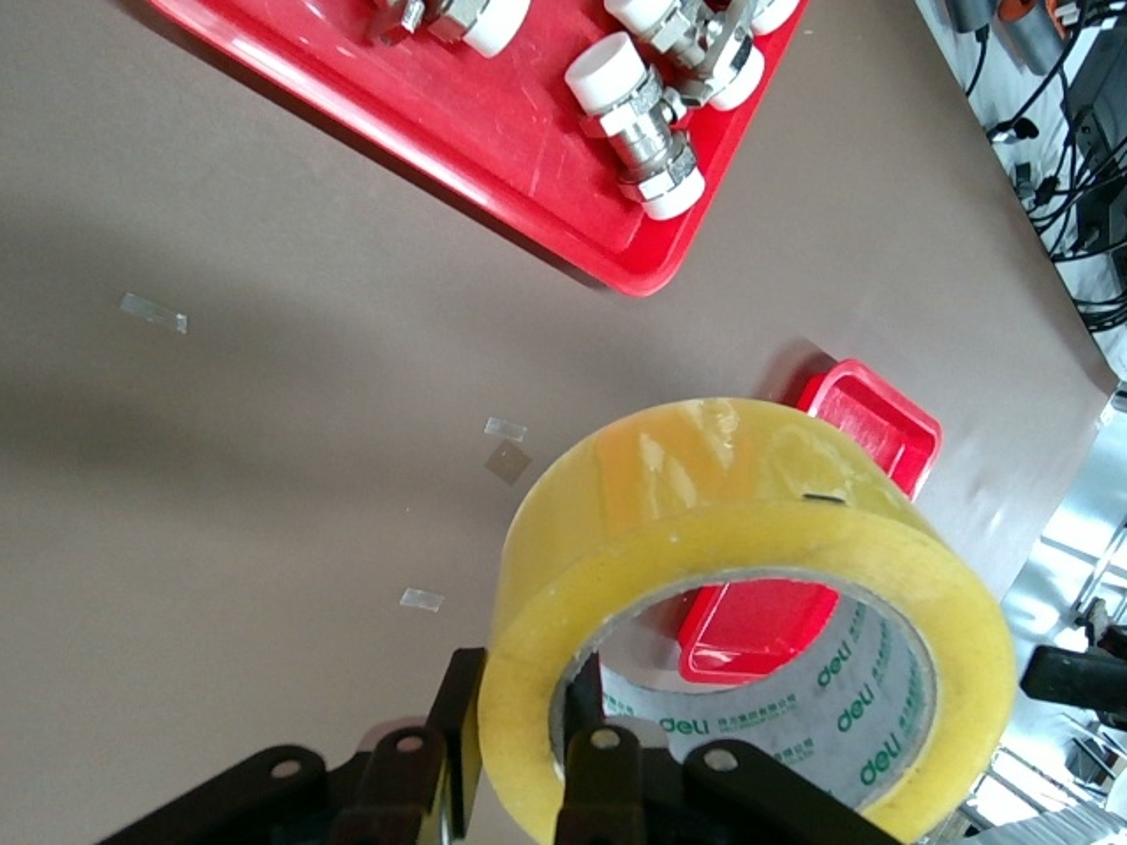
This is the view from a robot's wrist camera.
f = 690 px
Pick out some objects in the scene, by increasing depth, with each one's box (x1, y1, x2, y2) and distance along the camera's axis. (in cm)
- metal pipe fitting: [565, 32, 704, 220]; 37.0 cm
- metal pipe fitting: [604, 0, 764, 111]; 38.0 cm
- small red tray: [150, 0, 808, 296]; 38.5 cm
- small red tray: [678, 359, 942, 685]; 68.6 cm

